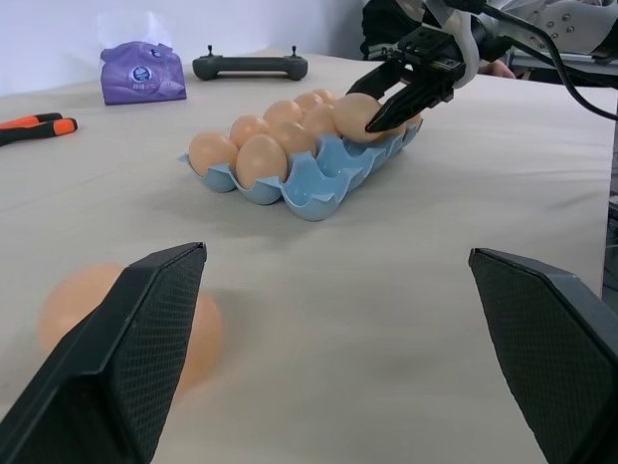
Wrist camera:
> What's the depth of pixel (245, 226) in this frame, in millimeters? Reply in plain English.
Pixel (245, 226) appears at a camera distance of 280 mm.
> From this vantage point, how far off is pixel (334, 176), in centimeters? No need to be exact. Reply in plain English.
The range from the camera to pixel (334, 176) is 31 cm.
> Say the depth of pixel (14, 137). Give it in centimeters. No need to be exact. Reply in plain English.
The camera is separated from pixel (14, 137) by 43 cm.
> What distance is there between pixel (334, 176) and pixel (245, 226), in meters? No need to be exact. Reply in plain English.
A straight line from pixel (334, 176) to pixel (245, 226) would be 0.08 m long.
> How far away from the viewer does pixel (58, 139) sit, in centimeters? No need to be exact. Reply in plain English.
The range from the camera to pixel (58, 139) is 44 cm.
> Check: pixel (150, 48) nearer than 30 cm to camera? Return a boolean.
False
